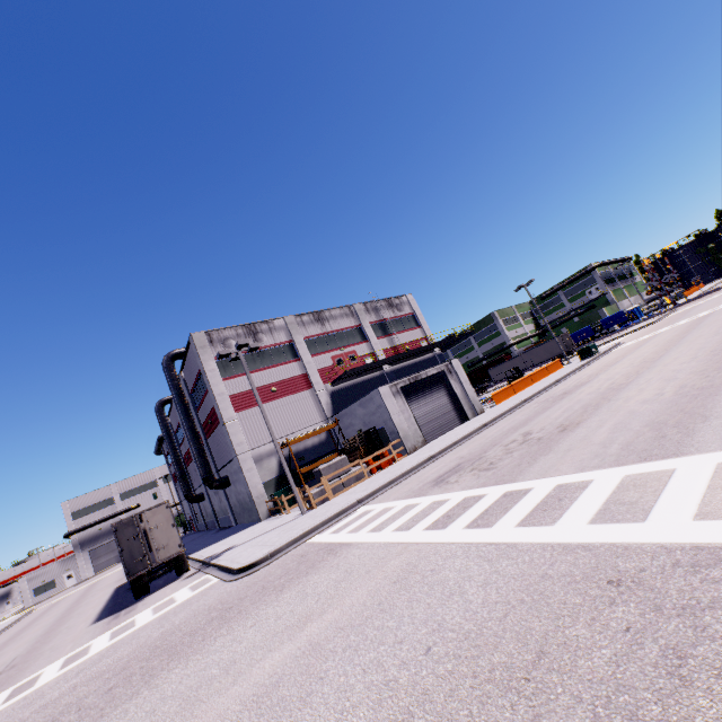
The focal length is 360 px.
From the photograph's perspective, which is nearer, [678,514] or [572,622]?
[572,622]

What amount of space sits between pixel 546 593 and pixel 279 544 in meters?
12.0

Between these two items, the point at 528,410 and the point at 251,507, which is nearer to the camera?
the point at 528,410

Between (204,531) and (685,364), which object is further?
(204,531)

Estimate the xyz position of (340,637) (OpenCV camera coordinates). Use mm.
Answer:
(-336, 4453, 5805)

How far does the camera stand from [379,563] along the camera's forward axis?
322 inches

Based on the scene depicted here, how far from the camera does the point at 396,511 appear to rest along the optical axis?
39.5 ft

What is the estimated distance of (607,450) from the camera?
8.58 m

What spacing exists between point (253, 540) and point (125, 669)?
30.7 ft

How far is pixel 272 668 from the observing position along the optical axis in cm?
584

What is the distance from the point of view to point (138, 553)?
18.0 m

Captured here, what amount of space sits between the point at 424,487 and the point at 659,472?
8.25 m

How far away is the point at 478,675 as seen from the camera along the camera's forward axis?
12.5 feet

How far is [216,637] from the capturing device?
8289mm

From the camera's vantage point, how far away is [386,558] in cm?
826

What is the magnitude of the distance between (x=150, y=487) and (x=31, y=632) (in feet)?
186

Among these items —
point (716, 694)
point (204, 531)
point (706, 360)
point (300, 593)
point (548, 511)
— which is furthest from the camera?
point (204, 531)

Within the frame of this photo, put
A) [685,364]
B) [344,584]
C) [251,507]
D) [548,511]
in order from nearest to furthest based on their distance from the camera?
1. [548,511]
2. [344,584]
3. [685,364]
4. [251,507]

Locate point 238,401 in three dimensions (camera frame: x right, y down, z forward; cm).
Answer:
(-944, 309, 2783)

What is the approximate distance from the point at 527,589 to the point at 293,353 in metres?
28.6

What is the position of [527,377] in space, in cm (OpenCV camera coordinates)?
(1561, 153, 3388)

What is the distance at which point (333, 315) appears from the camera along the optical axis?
3581cm

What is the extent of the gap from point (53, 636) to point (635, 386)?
30.8m
